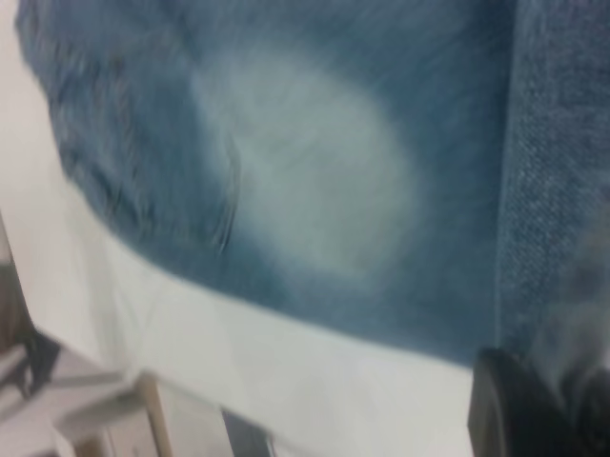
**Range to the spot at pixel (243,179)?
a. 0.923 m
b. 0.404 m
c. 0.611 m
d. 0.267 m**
d. 0.267 m

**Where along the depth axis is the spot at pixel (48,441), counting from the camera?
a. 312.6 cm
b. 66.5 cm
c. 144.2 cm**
a. 312.6 cm

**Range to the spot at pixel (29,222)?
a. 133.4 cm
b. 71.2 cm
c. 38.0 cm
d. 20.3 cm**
b. 71.2 cm

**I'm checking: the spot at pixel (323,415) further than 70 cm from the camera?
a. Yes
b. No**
b. No

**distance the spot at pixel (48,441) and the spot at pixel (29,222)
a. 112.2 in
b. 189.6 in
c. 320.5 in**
a. 112.2 in

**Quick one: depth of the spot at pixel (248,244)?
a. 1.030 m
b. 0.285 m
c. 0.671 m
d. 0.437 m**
b. 0.285 m

